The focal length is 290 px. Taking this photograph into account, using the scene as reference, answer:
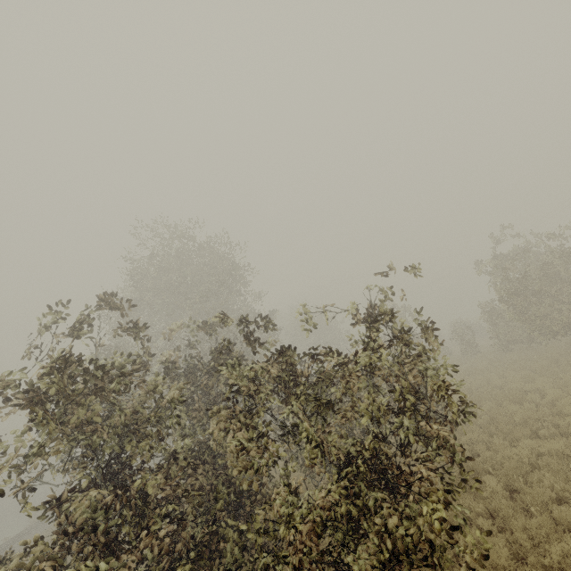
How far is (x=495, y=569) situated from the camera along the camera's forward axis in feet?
16.9

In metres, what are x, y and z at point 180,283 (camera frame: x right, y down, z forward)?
(-6.85, -0.15, 18.66)

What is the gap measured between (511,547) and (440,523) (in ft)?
12.5

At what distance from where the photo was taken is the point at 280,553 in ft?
14.1

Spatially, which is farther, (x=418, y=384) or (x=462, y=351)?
(x=462, y=351)

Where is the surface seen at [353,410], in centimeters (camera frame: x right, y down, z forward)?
(129, 237, 540)

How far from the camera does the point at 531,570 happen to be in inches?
184

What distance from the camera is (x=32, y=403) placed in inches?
188

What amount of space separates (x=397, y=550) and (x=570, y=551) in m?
3.03

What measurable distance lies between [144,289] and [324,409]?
17.4 meters

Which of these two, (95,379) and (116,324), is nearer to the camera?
(95,379)

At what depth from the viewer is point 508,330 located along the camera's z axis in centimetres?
1925

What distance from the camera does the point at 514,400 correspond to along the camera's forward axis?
1138 cm

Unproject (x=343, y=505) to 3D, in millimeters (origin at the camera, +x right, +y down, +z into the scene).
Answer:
(876, 3346, 4344)

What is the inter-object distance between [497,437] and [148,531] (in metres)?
10.2

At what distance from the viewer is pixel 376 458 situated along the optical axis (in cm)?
460

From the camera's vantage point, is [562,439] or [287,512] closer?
[287,512]

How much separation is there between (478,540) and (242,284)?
1759 cm

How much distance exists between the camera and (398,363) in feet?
16.3

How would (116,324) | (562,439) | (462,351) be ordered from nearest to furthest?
(562,439) < (116,324) < (462,351)

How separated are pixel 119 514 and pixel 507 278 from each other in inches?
732

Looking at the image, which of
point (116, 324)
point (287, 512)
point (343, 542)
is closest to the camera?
point (287, 512)

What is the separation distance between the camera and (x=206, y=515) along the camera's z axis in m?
7.48
